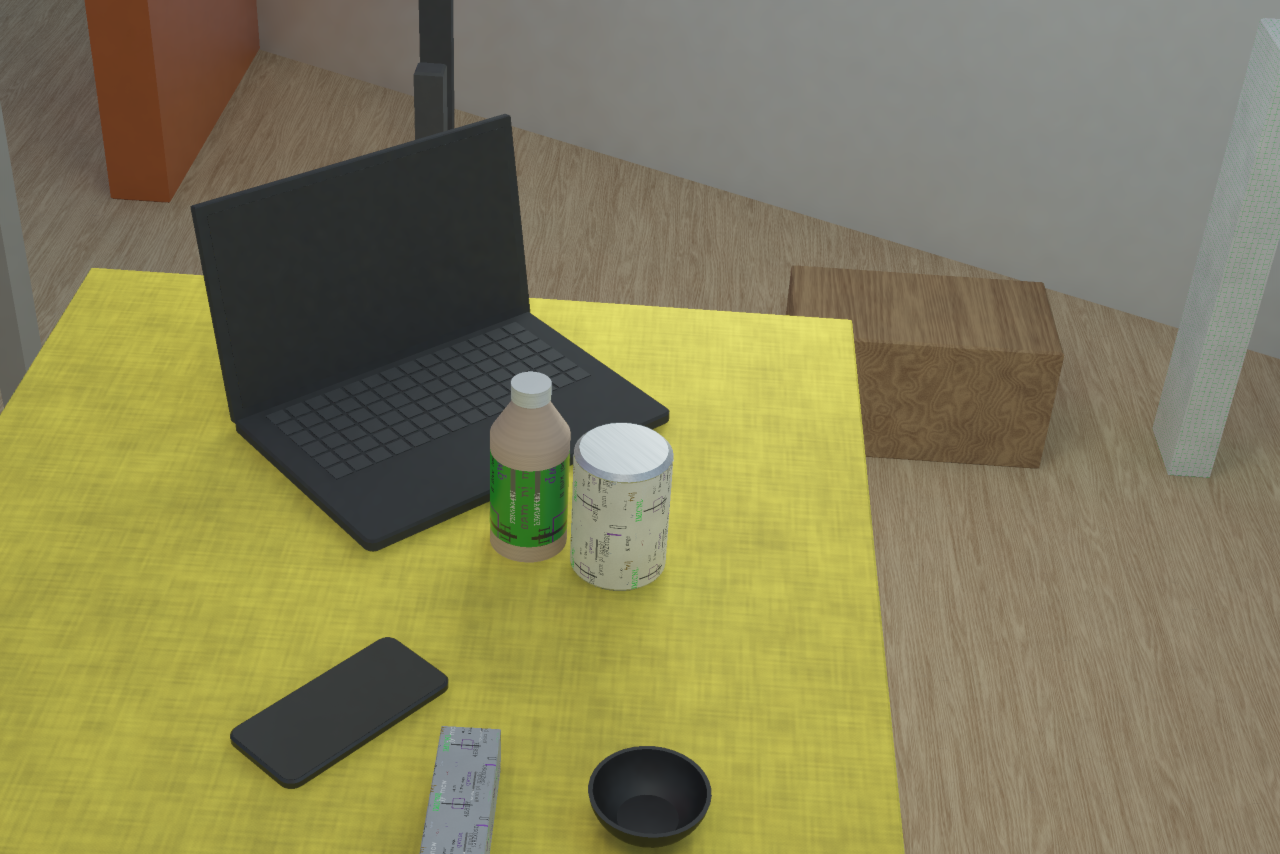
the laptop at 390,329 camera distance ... 1.55 m.
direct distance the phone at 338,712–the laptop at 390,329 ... 0.45 m.
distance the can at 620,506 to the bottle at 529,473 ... 0.08 m.
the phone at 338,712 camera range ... 1.20 m.
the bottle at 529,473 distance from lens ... 1.31 m.
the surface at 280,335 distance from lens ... 1.48 m.
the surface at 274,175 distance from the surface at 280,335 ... 2.45 m.
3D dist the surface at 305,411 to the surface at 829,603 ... 0.48 m.
